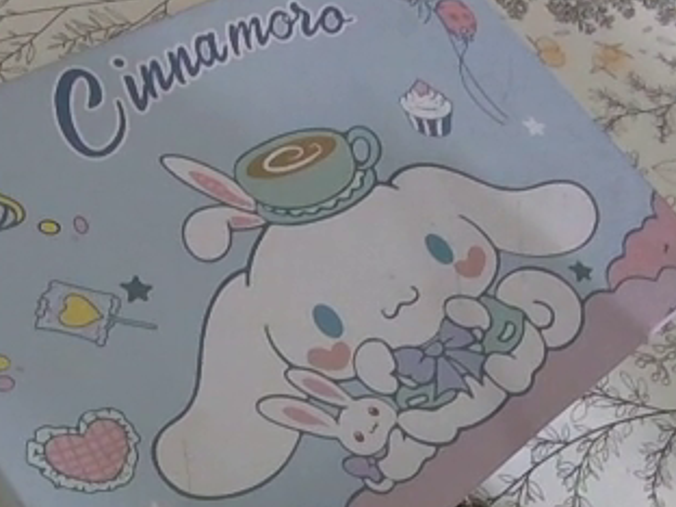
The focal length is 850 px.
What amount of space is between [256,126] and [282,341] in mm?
53

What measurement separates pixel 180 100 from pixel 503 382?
96 mm

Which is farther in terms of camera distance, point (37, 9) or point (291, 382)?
point (37, 9)

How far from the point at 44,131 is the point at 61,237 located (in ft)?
0.084

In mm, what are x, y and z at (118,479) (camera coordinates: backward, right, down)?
(-149, -40, 41)

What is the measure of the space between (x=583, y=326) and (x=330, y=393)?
0.066 m

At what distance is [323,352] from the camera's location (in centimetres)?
17.5

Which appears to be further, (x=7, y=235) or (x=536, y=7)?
(x=536, y=7)

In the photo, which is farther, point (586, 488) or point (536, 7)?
point (536, 7)

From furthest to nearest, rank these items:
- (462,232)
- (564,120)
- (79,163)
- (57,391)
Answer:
1. (564,120)
2. (462,232)
3. (79,163)
4. (57,391)

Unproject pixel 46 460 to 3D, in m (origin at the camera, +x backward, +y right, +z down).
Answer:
(-0.146, -0.053, 0.037)

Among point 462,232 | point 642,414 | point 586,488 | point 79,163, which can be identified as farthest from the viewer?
point 642,414

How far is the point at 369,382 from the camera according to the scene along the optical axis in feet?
0.574

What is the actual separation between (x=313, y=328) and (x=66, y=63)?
0.080 meters

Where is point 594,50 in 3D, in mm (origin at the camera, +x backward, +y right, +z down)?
(-367, 106, -83)

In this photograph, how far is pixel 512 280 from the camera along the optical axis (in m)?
0.200

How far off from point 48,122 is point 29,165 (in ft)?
0.039

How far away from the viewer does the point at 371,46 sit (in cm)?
22.0

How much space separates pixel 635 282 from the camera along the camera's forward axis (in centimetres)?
21.1

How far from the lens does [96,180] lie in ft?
0.581

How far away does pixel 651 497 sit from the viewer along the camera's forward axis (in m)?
0.270

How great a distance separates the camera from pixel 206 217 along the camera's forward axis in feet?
0.595

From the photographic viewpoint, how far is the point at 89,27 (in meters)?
0.292
